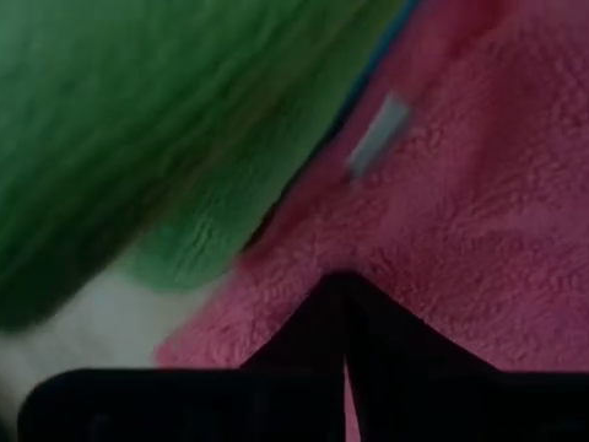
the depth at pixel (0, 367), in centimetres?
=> The camera is 19.1 centimetres from pixel (0, 367).
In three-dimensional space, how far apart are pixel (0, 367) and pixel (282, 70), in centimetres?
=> 19.5 centimetres or so.
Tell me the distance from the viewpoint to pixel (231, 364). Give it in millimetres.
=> Depth: 142 millimetres.
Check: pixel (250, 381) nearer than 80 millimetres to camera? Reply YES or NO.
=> YES
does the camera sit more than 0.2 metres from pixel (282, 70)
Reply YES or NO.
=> NO
